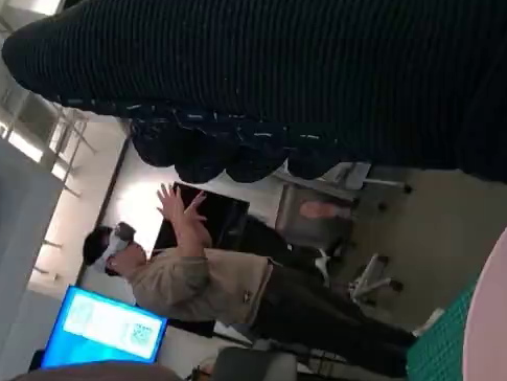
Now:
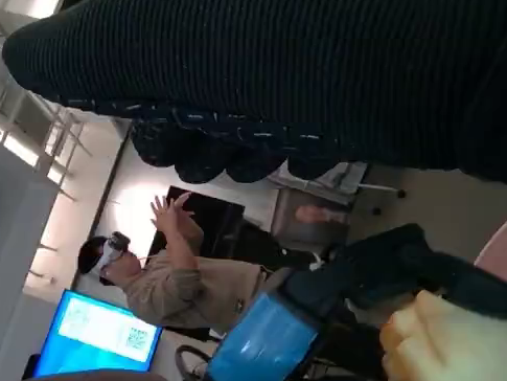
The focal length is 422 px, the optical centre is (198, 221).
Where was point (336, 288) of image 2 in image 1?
moved
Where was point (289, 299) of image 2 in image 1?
moved
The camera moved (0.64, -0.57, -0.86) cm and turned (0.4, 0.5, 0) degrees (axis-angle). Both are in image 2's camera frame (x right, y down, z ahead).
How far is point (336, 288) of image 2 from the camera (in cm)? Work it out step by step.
Same point in image 1: it moved, so can't triangulate
Estimated depth ≈ 17.9 cm
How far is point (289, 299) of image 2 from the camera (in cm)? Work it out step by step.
Same point in image 1: it moved, so can't triangulate
Estimated depth ≈ 18.2 cm
